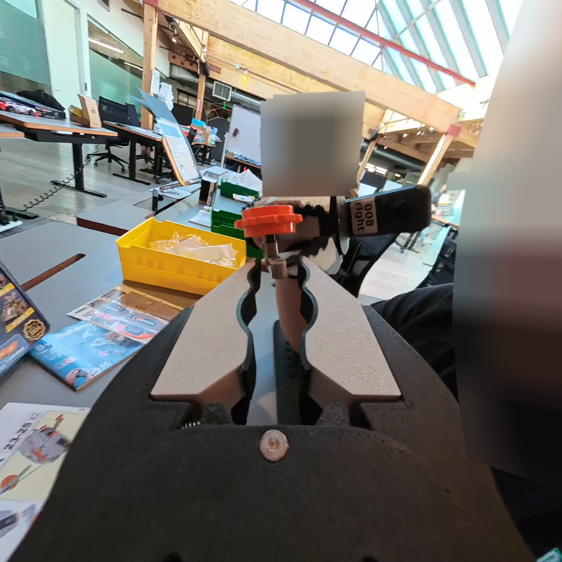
Would pixel <45, 68> be more than 200 centimetres from the camera in this shot?
=> Yes
Would pixel <85, 333> be more than 60 centimetres from the camera in this shot?
=> No
Would pixel <197, 173> be more than 200 centimetres from the camera in this shot?
=> No
Would pixel <136, 338> be more than 20 centimetres from the camera in this shot?
=> Yes
